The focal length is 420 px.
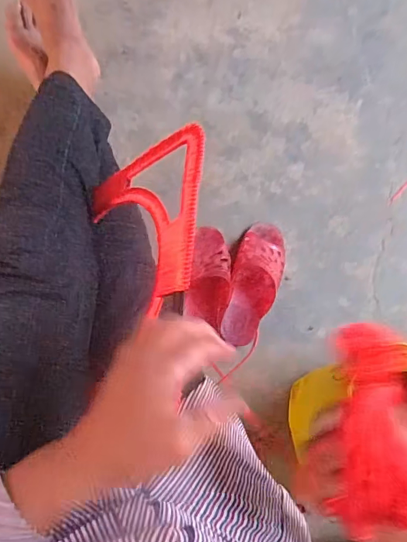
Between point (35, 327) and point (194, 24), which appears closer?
point (35, 327)

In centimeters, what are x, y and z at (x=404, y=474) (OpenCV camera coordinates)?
(14.5, 14.7, 29.1)

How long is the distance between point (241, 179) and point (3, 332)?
0.553 meters

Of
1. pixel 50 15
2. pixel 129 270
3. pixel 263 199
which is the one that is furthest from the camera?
pixel 263 199

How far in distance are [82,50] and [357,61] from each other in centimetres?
56.8

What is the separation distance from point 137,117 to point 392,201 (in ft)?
1.694

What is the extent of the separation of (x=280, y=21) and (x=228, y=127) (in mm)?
261

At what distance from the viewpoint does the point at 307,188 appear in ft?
2.844

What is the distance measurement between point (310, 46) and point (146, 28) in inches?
13.12

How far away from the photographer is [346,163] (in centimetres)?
89.0

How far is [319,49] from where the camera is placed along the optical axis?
38.10 inches

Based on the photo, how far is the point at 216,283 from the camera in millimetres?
753

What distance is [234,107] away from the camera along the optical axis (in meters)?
0.887

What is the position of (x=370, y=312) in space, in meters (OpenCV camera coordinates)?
(0.320, 0.087, 0.832)

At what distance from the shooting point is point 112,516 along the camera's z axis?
28.4cm

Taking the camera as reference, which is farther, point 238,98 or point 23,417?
point 238,98

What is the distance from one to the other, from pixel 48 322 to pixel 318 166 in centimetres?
64.5

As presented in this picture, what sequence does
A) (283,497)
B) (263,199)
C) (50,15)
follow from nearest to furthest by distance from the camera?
1. (283,497)
2. (50,15)
3. (263,199)

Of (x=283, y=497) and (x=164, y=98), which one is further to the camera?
(x=164, y=98)

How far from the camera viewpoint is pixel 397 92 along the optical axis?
0.973m

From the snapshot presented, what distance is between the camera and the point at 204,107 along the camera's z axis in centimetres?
87.6

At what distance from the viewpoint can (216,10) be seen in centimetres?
93.8

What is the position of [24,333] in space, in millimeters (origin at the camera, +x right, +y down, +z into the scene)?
(-178, 64, 404)
